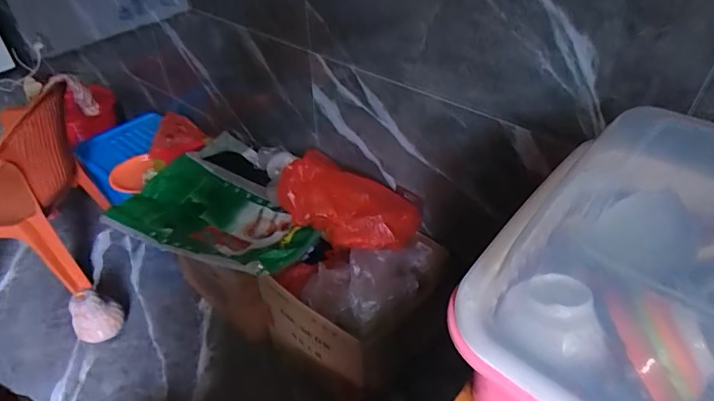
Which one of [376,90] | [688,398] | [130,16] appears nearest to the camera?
[688,398]

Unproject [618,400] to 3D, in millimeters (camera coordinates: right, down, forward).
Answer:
(241, 185, 426)

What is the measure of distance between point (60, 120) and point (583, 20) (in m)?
1.781

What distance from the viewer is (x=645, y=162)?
0.485 meters

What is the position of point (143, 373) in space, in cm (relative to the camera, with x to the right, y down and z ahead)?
(-65.3, 52.8, 140.9)

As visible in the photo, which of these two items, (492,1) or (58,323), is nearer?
(492,1)

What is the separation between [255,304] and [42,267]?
3.385ft

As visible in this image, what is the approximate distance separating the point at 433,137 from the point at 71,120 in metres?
1.719

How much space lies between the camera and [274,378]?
134.2cm

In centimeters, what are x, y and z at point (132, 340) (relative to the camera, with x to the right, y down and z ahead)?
(-72.3, 45.2, 148.7)

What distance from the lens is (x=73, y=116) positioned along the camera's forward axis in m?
1.994

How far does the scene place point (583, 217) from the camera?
0.515 meters

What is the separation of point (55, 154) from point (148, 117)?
0.386 m

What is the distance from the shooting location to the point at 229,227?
4.203ft

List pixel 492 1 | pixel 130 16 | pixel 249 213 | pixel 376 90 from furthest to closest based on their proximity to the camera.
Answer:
pixel 130 16 > pixel 249 213 > pixel 376 90 > pixel 492 1

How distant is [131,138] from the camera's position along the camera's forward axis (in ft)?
6.434

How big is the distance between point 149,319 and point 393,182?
0.942m

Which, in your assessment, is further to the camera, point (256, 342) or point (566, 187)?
point (256, 342)

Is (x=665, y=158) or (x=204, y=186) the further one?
(x=204, y=186)

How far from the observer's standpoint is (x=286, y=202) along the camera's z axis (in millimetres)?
1244

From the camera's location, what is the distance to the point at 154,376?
1.395 m

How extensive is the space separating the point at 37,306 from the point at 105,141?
27.85 inches

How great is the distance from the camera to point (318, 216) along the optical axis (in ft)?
3.692
